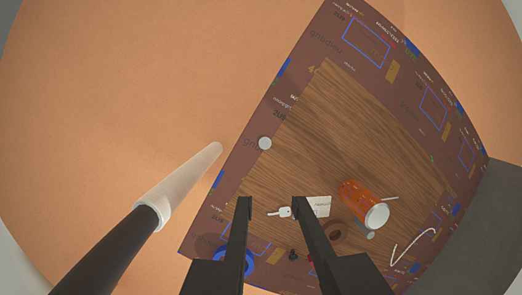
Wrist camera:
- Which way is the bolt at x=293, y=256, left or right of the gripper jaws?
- Right
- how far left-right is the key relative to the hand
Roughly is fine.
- Right: 42 mm
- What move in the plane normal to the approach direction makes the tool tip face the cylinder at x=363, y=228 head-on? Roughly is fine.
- Right: 220 mm and down: 181 mm
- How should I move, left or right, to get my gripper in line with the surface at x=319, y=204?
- Right
